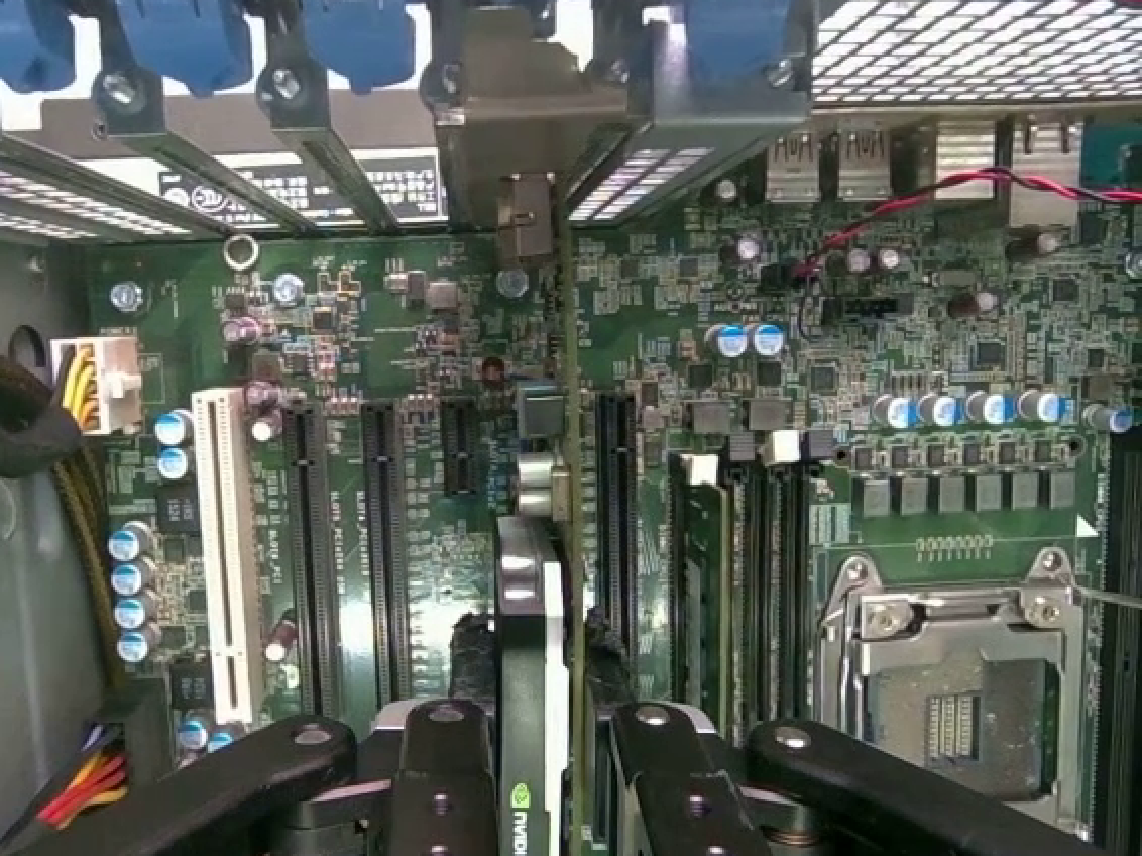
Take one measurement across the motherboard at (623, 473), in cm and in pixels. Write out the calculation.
True size: about 26.6 cm
Edges: (143, 432), (1107, 516)
Size in pixels = sqrt((1107 - 143)^2 + (516 - 432)^2) = 968 px
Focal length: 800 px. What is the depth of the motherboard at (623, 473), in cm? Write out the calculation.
Depth = focal length * true size / size in pixels = 800 * 26.6 / 968 = 22.0 cm
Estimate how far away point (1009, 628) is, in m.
0.219
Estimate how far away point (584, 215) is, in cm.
18.3
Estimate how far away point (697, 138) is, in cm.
10.7
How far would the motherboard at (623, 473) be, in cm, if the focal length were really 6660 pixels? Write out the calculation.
Depth = focal length * true size / size in pixels = 6660 * 26.6 / 968 = 183.0 cm
